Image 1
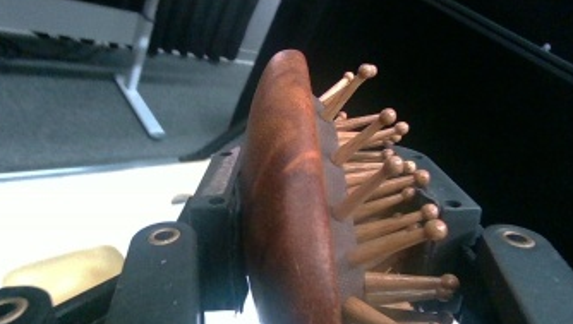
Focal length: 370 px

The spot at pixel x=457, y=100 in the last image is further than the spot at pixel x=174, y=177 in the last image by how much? 22.4 in
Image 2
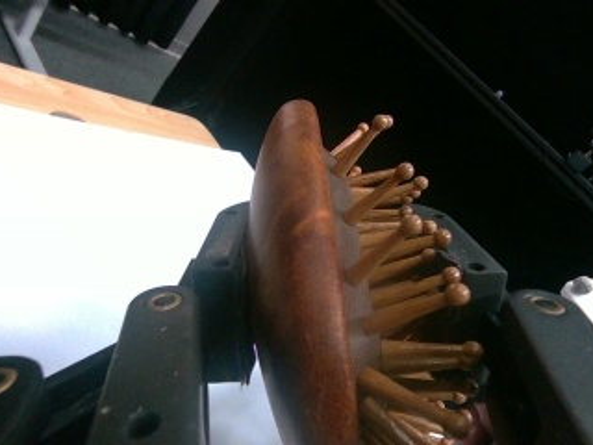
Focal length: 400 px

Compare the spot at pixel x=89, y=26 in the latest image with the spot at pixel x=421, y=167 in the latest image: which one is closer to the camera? the spot at pixel x=421, y=167 in the latest image
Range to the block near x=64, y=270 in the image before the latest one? 9.5 in
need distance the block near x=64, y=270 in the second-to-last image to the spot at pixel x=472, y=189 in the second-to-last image 43.8 in
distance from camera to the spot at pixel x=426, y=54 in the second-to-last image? 46.0 in
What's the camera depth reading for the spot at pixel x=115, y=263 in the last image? 11.8 in
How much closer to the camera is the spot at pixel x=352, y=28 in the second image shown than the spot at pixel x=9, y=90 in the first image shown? 8.9 in
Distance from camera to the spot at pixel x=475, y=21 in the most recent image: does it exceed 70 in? no
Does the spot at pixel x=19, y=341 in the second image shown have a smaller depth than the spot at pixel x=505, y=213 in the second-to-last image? yes
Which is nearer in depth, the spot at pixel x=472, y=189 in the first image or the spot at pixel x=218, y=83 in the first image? the spot at pixel x=472, y=189 in the first image
